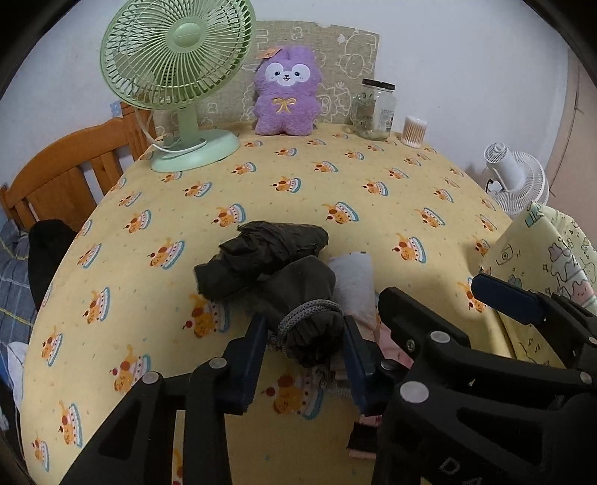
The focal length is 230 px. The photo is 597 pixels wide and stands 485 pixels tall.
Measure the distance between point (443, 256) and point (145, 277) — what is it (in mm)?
287

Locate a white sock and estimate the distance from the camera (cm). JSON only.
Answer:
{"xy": [354, 284], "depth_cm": 15.4}

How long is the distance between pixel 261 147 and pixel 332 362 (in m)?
0.37

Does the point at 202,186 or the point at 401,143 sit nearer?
the point at 202,186

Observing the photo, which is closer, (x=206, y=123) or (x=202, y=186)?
(x=202, y=186)

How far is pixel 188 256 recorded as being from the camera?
0.19 meters

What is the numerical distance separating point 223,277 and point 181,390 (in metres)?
0.07

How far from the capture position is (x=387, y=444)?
0.04 meters

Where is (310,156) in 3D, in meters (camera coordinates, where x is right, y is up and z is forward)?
(0.016, 0.168, 0.342)

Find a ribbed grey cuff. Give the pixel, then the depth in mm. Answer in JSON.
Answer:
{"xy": [306, 307], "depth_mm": 109}

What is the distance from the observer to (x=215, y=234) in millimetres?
210

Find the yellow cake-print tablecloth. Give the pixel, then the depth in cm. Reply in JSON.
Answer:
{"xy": [299, 179], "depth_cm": 28.7}

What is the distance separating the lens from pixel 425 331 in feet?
0.23

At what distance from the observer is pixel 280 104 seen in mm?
370

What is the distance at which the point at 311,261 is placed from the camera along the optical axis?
13.4 centimetres

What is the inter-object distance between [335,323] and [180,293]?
126mm

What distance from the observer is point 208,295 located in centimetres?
13.7

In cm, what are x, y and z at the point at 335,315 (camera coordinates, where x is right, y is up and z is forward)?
(1.7, -2.7, 11.0)

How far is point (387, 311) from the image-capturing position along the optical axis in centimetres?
9.8

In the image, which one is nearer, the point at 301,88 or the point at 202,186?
the point at 202,186
